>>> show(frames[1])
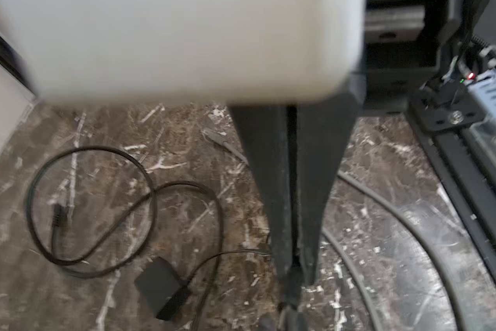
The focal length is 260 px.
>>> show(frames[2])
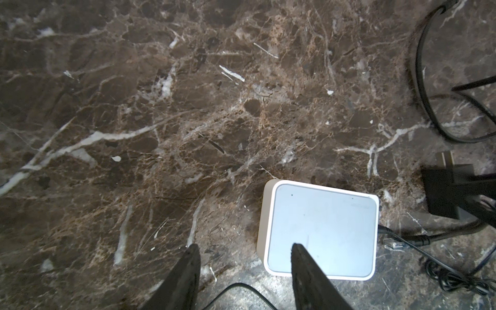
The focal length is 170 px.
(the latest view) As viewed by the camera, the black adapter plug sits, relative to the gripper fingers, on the right.
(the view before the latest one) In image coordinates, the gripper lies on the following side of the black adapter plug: right.
